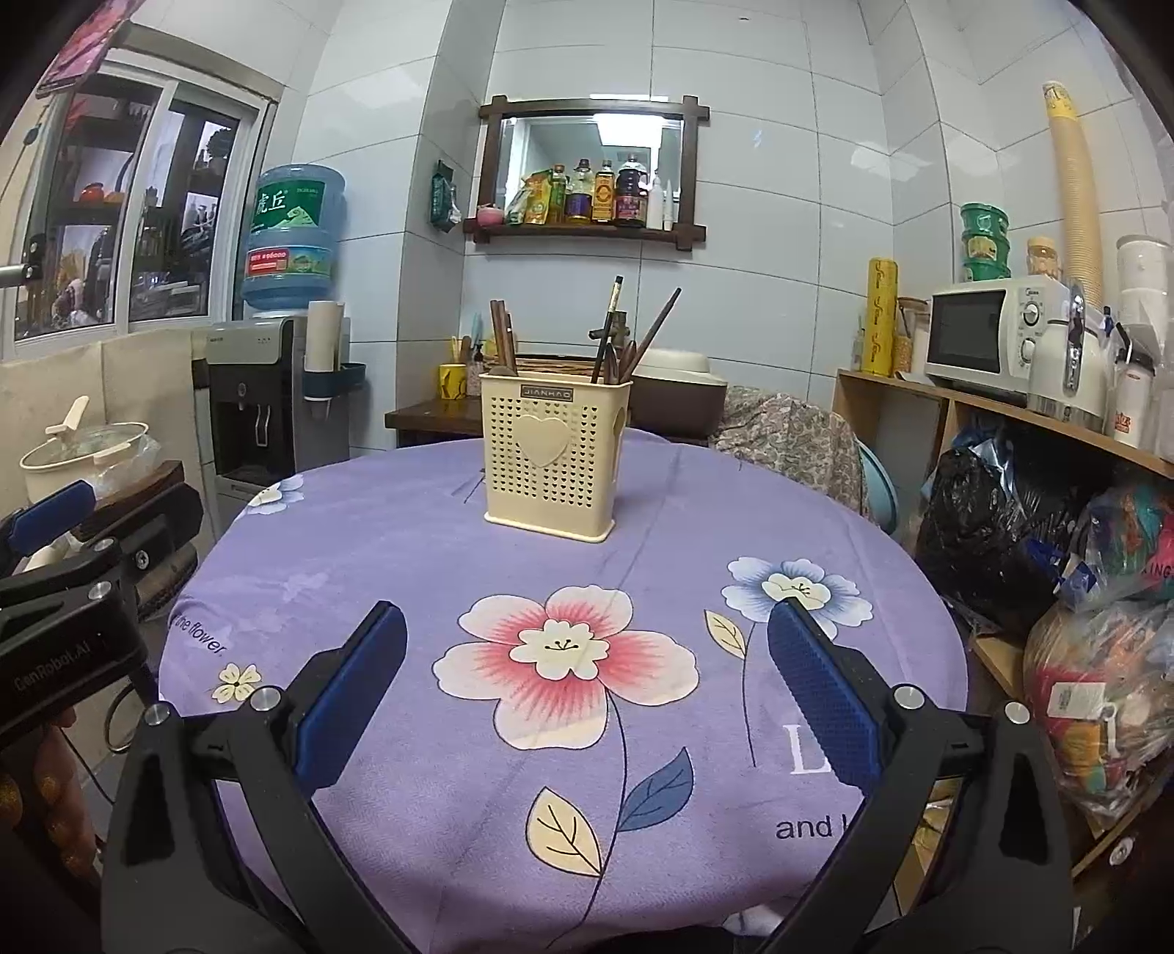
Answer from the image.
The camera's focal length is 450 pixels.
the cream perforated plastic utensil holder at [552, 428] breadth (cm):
13.5
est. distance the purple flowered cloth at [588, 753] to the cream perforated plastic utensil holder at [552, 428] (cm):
29.1
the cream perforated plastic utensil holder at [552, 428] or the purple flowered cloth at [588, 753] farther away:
cream perforated plastic utensil holder
